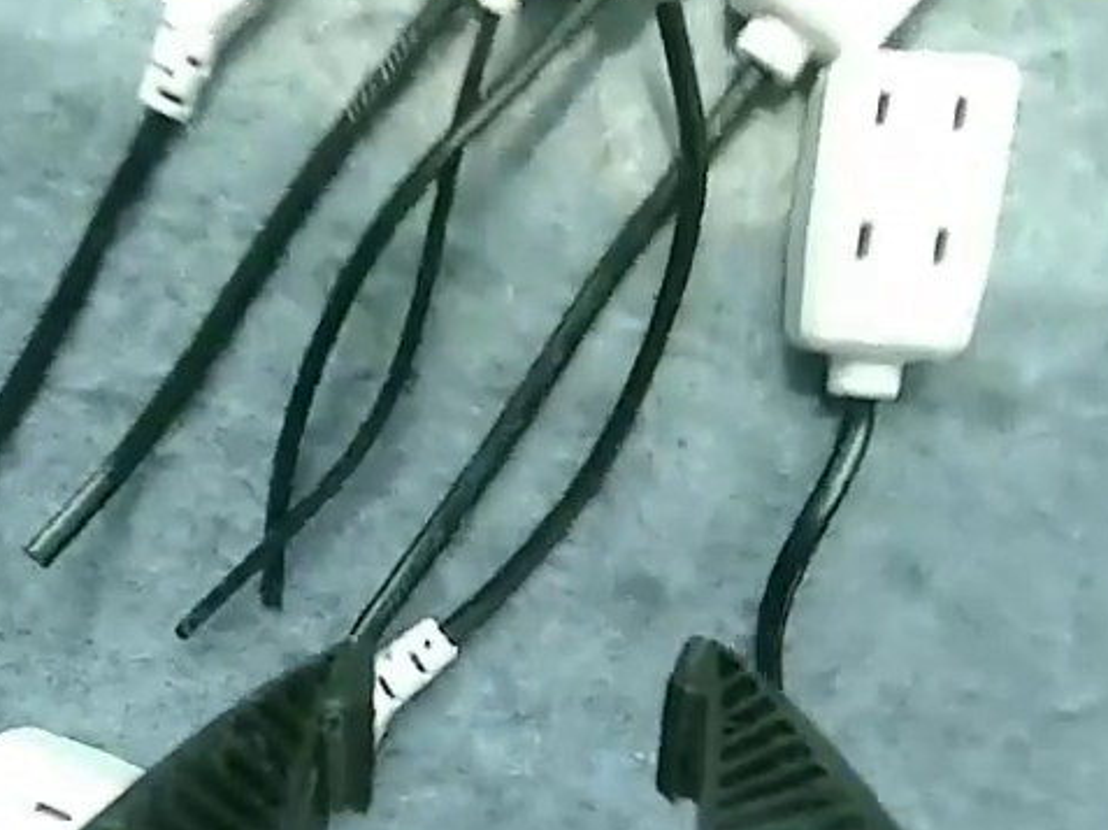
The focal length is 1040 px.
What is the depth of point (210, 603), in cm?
19.2
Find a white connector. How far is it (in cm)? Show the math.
Position in the image: (909, 131)
Endpoints: (866, 398), (922, 51)
Span in the image = √((922 − 866)² + (398 − 51)²) = 351 px
Real span ≈ 5.5 cm
Depth = focal length × real span / span in the image = 1040 × 5.5 / 351 = 16.3 cm
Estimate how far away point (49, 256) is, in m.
0.20
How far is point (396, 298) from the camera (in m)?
0.19
